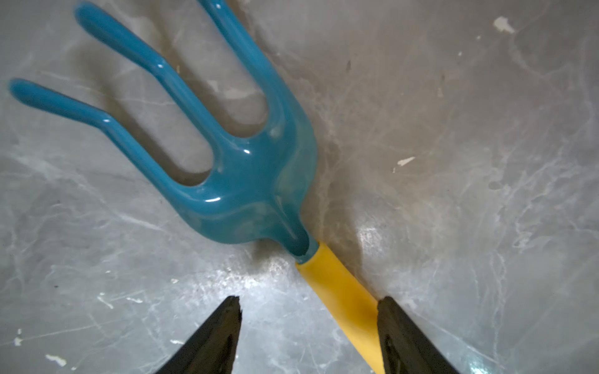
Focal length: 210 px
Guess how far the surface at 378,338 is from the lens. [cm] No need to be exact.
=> Its depth is about 10 centimeters.
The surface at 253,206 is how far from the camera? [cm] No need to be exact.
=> The surface at 253,206 sits about 10 centimeters away.
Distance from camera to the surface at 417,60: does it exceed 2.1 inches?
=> Yes
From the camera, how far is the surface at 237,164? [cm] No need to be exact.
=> The camera is 10 centimeters from the surface at 237,164.
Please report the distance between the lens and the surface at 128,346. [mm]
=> Approximately 119 millimeters.
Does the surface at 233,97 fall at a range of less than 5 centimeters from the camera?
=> No
